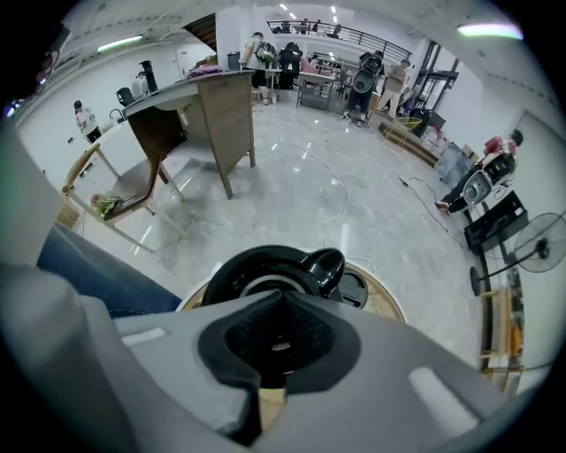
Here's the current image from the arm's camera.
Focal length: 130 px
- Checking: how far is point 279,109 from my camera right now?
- 90.1 in.
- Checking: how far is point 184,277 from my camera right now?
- 26.4 in.
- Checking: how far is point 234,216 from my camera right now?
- 35.7 in.
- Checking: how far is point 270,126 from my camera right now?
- 67.5 in.
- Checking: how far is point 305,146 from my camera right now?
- 57.8 in.
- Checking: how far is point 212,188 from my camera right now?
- 40.3 in.
